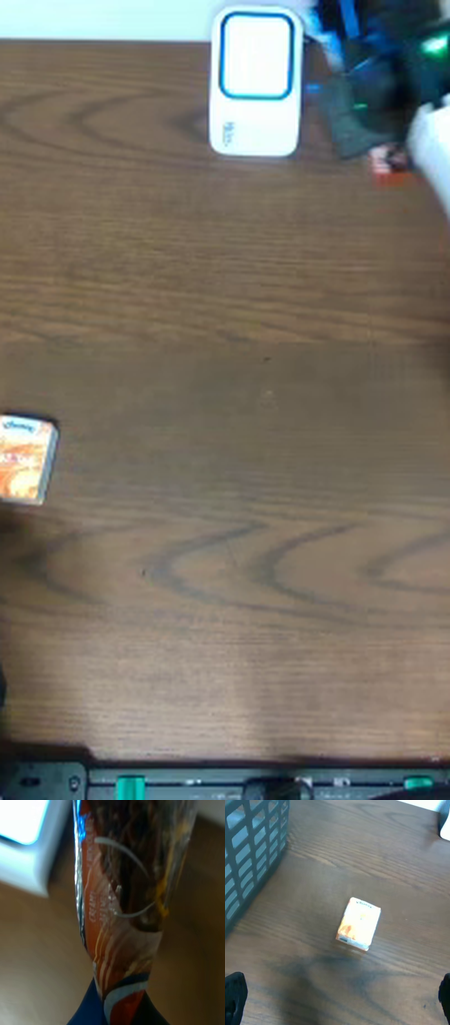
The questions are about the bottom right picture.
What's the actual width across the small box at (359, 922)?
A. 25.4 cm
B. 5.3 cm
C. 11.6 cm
B. 5.3 cm
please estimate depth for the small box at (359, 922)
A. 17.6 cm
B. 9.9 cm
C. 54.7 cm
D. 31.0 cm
D. 31.0 cm
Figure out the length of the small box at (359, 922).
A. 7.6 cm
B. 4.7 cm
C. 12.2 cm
A. 7.6 cm
